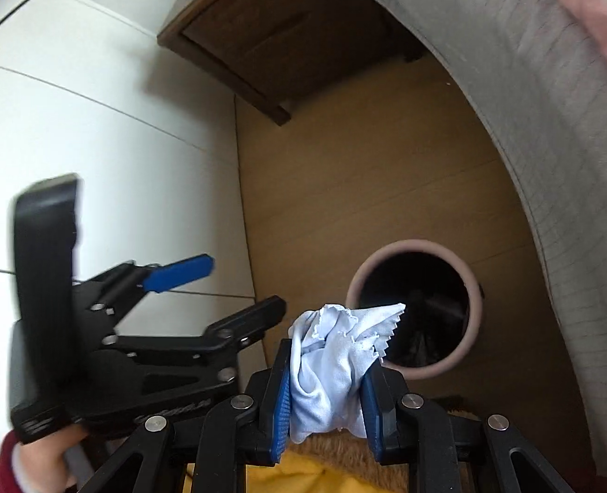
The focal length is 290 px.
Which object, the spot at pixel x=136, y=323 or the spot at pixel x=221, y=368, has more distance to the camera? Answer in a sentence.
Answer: From the camera's viewpoint, the farther of the spot at pixel x=136, y=323 and the spot at pixel x=221, y=368 is the spot at pixel x=136, y=323.
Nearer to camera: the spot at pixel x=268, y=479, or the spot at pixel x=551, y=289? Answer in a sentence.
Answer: In this photo, of the spot at pixel x=268, y=479 and the spot at pixel x=551, y=289, the one closer to the camera is the spot at pixel x=268, y=479.
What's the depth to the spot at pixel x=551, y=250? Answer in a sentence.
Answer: The depth of the spot at pixel x=551, y=250 is 24.6 centimetres.
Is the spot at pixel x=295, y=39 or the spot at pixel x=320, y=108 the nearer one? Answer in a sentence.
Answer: Measured from the camera, the closer of the spot at pixel x=295, y=39 and the spot at pixel x=320, y=108 is the spot at pixel x=295, y=39.
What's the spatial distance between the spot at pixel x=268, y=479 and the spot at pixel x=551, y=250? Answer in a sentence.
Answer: The Euclidean distance from the spot at pixel x=268, y=479 to the spot at pixel x=551, y=250 measures 37.3 centimetres.
